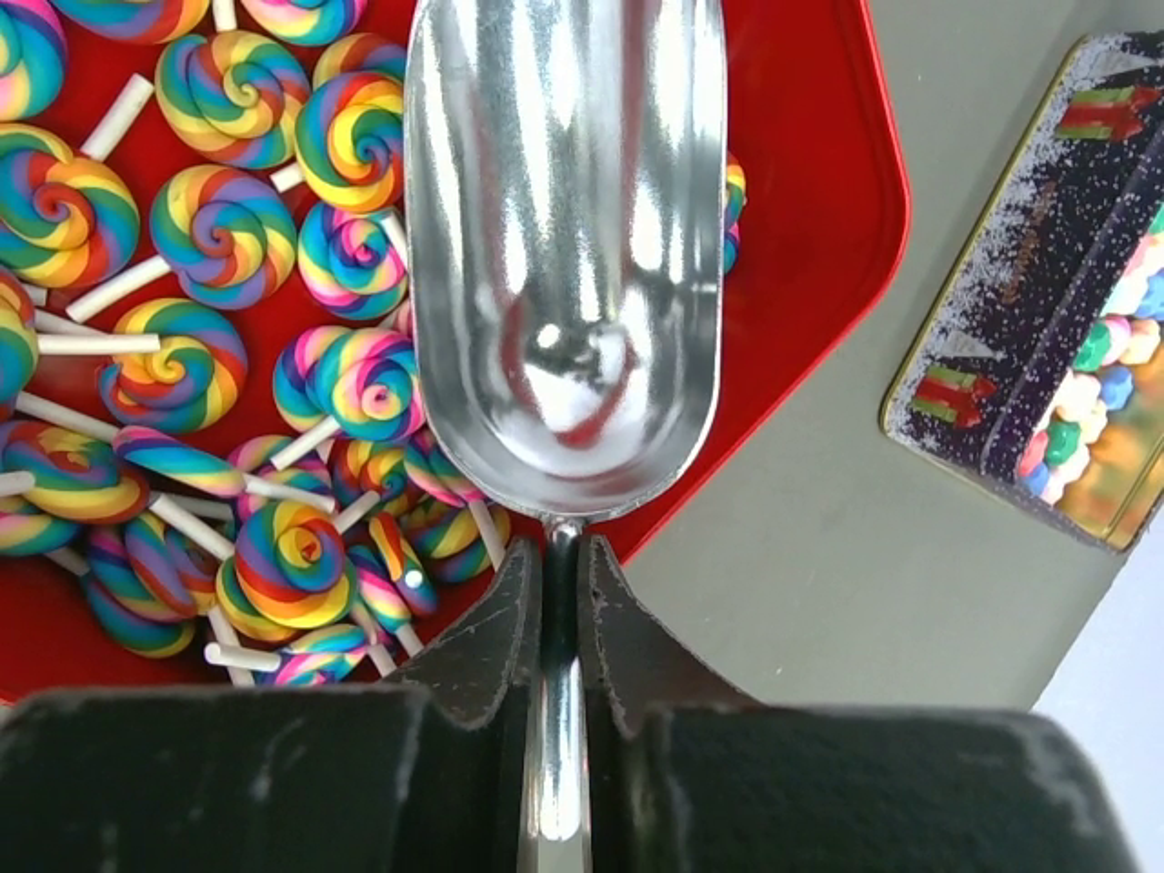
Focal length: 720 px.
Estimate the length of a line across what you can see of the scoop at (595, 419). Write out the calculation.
Real size ≈ 5.5 cm
Opposite edges: (430, 419), (710, 419)
Size in pixels = 710 - 430 = 280 px
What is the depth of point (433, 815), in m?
0.037
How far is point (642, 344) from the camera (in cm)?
13.7
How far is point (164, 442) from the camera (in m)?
0.131
